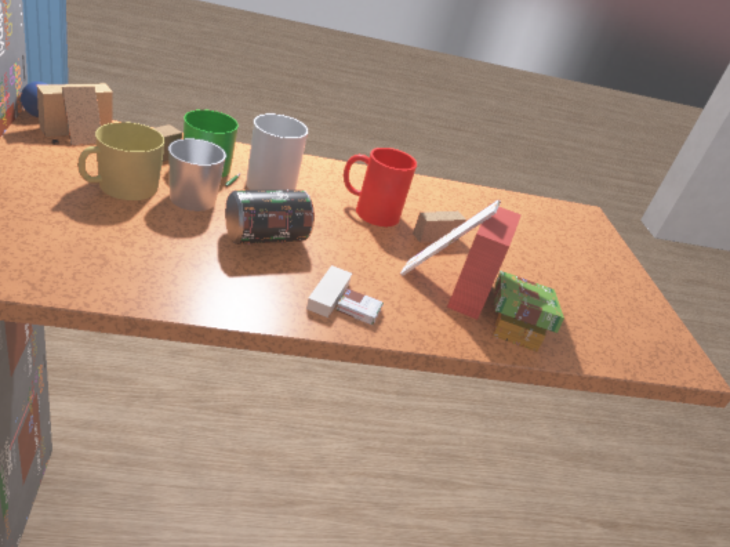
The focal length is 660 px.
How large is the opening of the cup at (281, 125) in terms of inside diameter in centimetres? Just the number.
8.1
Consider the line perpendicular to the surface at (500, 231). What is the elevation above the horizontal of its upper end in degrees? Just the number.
90
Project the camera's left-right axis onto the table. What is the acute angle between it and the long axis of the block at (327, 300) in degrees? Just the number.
72
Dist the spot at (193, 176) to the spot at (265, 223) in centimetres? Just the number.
13.2
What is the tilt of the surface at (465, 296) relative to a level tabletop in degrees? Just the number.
90
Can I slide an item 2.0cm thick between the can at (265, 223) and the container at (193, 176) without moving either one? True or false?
true
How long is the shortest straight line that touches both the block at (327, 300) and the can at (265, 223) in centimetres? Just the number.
6.4
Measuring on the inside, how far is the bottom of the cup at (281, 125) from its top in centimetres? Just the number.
9.9
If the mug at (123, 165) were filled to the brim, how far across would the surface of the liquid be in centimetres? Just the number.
9.1
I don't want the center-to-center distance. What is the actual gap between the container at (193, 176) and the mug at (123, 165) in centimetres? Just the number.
0.9
